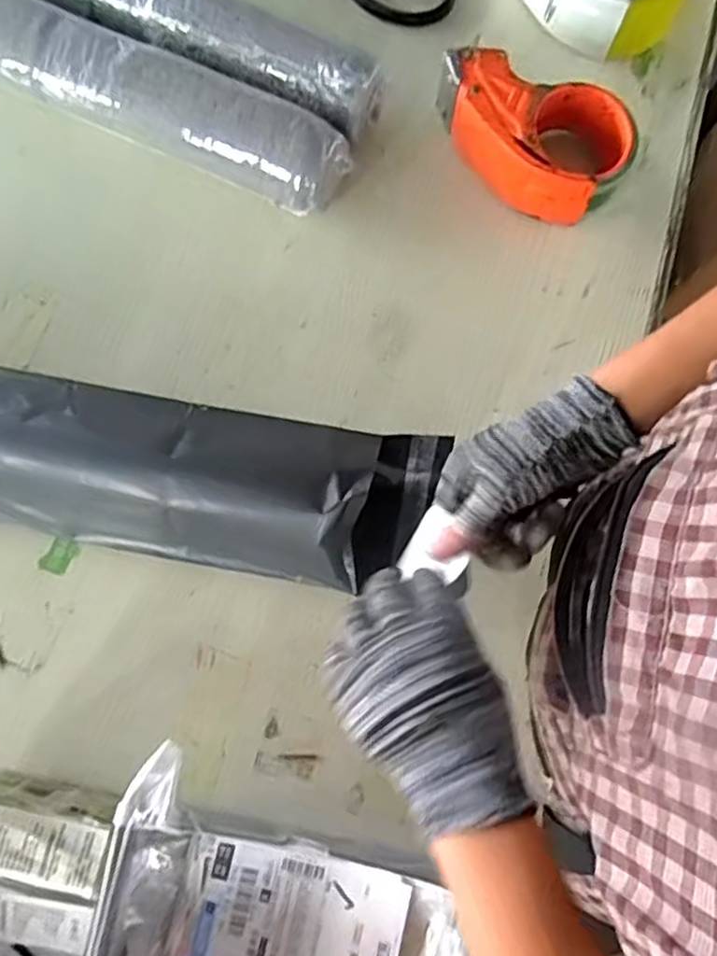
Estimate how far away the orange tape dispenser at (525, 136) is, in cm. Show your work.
Edge pixels: (439, 88), (633, 160)
Real size ≈ 16.1 cm
Size in the image = √((633 - 439)² + (160 - 88)²) = 207 px
Focal length ≈ 680 px
Depth = focal length · real size / size in the image = 680 · 16.1 / 207 = 52.9 cm
